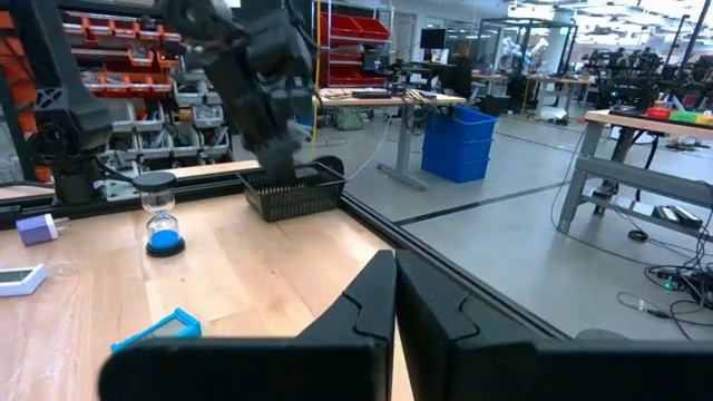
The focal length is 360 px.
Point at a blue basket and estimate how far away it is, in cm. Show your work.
Position in the image: (469, 126)
Opposite edges: (431, 115), (492, 131)
Apparent size = sqrt((492 - 431)**2 + (131 - 115)**2) = 63 px
Physical size ~ 56.7 cm
Distance from the camera = focal length * physical size / apparent size = 360 * 56.7 / 63 = 324.0 cm
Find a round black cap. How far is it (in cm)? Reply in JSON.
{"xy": [157, 182], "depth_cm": 42.1}
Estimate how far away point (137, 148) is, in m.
1.969
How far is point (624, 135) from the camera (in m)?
2.289
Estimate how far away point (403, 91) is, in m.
2.803
